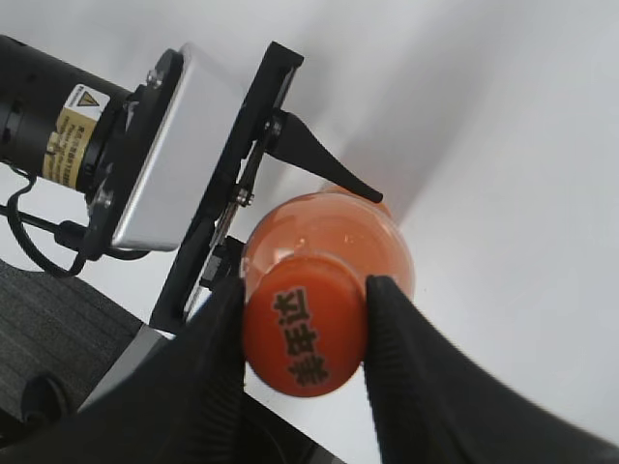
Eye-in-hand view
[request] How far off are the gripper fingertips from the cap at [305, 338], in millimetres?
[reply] Approx. 17 millimetres
